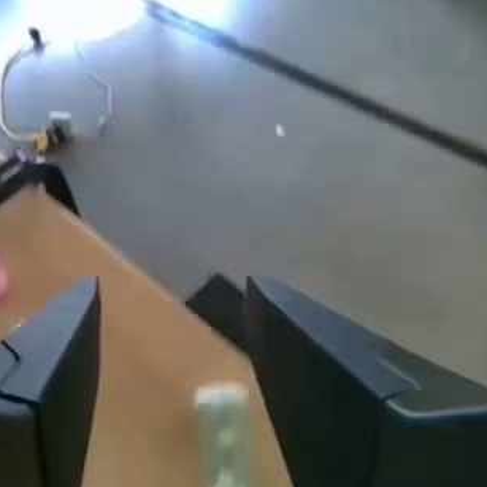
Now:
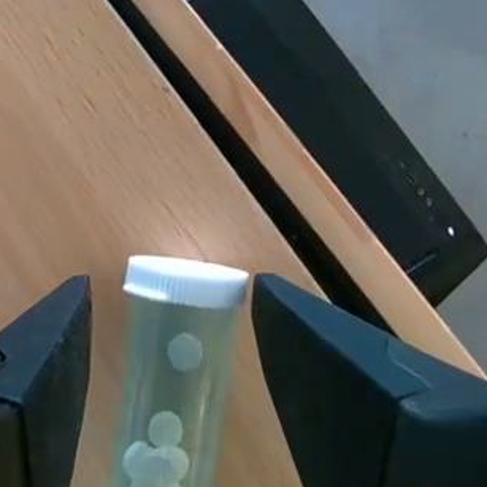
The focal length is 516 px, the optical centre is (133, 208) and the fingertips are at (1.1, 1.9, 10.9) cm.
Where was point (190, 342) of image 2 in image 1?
[226, 431]
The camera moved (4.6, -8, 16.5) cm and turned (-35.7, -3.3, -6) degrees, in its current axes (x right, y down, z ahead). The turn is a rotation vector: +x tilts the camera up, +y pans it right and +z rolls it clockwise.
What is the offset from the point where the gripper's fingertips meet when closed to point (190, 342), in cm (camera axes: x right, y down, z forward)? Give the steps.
Match in image 1: (226, 431)
Lens distortion: small
Without the rotation = (226, 431) rotated by (35.7, 3.3, 6) degrees = (245, 106)
Parallax in y = 106 - 342 = -236 px
Pixels from centre = 106 - 208 = -102 px
Depth = (focal length * move down - pixels from centre * move ahead) / parallax = (516 * (-8) - (-102) * 16.5) / (-236) = (-4128 - (-1683)) / (-236) = -2445 / (-236) = 10.4 cm
Right of the camera = (x - centre x) * depth / focal length = (190 - 133) * 10.4 / 516 = 1.1 cm
Down from the camera = (y - centre y) * depth / focal length = (342 - 208) * 10.4 / 516 = 2.7 cm
Offset = (right, down, depth) - fingertips = (1.1, 2.7, 10.4) - (1.1, 1.9, 10.9) = (0.0, 0.8, -0.5) cm
Between the fingers? yes
